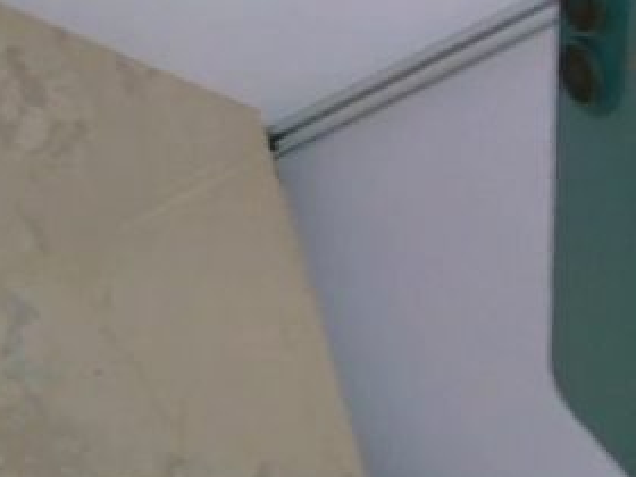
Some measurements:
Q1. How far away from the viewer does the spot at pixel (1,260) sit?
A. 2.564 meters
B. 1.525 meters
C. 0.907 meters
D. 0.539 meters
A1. D

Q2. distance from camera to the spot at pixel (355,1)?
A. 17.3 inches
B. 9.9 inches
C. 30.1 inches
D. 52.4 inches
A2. C

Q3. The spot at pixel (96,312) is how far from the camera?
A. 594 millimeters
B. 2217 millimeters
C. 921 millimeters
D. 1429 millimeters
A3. A

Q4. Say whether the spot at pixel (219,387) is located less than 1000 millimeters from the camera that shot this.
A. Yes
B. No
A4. A

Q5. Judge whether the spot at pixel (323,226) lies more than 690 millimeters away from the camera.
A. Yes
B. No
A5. A

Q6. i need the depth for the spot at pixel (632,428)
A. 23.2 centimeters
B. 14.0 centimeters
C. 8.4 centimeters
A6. A

